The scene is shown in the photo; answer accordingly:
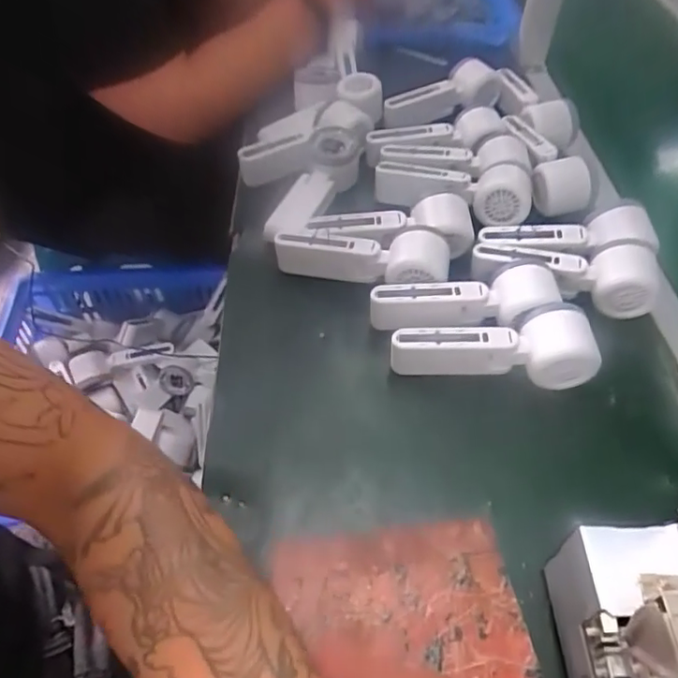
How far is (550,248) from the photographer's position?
51.4cm

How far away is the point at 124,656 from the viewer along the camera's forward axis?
0.895ft

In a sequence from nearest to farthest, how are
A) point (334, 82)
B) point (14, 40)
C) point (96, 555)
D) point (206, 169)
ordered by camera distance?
1. point (96, 555)
2. point (334, 82)
3. point (206, 169)
4. point (14, 40)

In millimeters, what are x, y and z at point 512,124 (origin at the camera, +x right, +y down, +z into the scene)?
(189, -234, 613)

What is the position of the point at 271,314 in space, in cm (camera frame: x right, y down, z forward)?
(-6.3, -2.3, 52.5)

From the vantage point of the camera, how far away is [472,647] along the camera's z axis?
31.9 centimetres

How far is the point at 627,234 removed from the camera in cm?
51.2

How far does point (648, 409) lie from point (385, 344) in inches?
8.67

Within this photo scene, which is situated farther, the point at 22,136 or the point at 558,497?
the point at 22,136

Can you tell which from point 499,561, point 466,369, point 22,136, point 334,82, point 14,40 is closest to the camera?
point 499,561

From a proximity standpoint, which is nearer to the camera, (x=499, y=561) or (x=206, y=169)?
(x=499, y=561)

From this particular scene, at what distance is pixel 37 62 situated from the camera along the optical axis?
2.611ft

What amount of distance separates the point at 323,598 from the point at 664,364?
0.35 m

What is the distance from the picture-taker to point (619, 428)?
1.466 ft

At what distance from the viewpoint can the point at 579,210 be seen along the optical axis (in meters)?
0.60

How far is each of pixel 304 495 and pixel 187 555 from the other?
145mm

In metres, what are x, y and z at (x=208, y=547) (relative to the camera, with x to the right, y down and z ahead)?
(-0.066, 0.106, 0.285)

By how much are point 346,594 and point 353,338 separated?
0.23 meters

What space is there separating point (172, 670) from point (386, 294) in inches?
12.67

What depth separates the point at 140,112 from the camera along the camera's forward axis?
733 mm

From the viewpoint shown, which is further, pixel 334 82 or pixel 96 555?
pixel 334 82

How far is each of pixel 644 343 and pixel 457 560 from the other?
27.4 cm

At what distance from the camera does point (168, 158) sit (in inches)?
29.77
